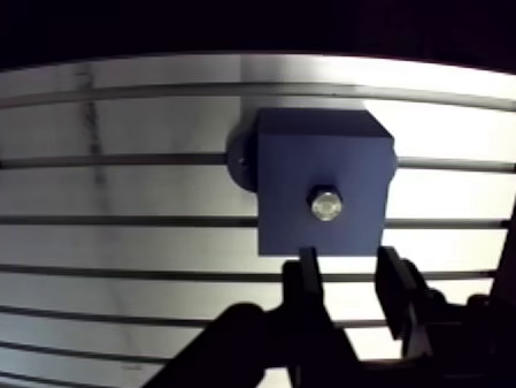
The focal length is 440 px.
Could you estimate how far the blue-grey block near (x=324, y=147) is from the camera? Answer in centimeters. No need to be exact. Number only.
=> 23
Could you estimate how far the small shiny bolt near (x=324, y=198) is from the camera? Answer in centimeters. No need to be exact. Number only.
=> 24
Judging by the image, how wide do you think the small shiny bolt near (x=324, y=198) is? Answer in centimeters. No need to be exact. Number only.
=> 2
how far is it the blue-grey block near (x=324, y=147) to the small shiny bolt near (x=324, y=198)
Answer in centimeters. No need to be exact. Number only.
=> 3
